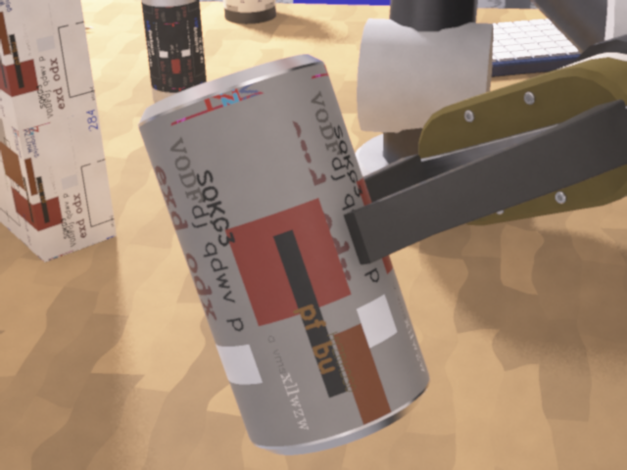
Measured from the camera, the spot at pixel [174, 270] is 27 inches away.
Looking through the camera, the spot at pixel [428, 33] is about 27 inches away.
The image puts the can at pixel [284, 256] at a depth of 12 inches.
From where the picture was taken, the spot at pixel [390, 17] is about 29 inches away.
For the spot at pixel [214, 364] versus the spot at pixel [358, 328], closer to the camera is the spot at pixel [358, 328].
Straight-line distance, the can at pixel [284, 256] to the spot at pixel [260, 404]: 2 inches.
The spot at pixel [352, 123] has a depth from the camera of 36 inches.
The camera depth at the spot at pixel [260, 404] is 12 inches.
